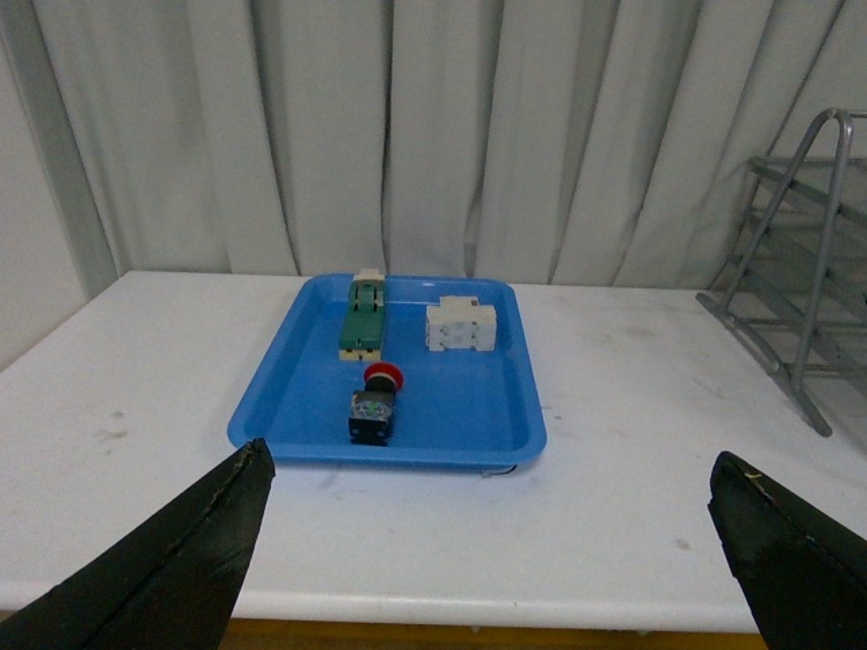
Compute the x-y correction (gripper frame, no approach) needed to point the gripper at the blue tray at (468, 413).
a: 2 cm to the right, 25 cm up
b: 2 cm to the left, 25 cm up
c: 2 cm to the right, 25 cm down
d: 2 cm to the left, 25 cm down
c: 2 cm to the right, 25 cm down

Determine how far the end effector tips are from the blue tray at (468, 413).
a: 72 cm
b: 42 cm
b: 42 cm

